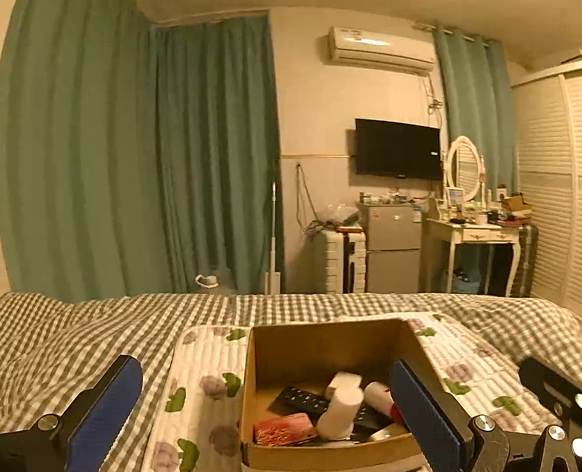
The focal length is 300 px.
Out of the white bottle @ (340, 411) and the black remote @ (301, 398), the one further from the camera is the black remote.
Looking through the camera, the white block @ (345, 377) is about 394 mm away.
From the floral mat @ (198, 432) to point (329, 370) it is 211 mm.
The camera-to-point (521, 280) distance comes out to 1998 mm.
